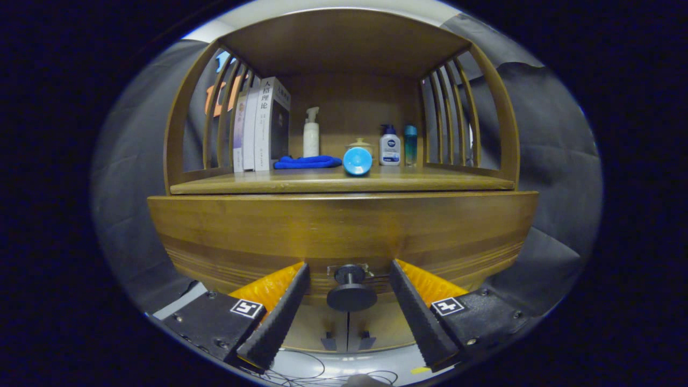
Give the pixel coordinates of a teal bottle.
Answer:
[410, 144]

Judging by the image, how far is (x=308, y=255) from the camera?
133mm

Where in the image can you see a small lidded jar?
(359,144)

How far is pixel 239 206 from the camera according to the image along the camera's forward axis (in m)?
0.119

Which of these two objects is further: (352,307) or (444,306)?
(352,307)

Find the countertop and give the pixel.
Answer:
(338, 183)

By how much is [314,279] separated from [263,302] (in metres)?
0.070

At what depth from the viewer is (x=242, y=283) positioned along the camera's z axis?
0.140 meters

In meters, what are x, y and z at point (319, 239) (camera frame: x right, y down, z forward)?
(-0.023, 0.039, 0.130)

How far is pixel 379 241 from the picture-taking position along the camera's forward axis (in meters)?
0.133

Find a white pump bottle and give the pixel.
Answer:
[310,134]

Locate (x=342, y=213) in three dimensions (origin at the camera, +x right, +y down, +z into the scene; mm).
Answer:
(-5, 14, 125)

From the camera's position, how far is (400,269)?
0.395ft

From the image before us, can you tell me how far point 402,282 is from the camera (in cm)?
10.6

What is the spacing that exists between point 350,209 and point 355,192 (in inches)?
0.63

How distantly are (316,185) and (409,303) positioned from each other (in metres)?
0.117

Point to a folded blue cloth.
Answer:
(306, 162)

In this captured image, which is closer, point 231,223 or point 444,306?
point 444,306

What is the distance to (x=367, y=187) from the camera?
5.17 inches

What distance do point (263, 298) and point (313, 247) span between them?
0.063 m

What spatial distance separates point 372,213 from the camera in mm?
126

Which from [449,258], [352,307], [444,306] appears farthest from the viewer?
[449,258]
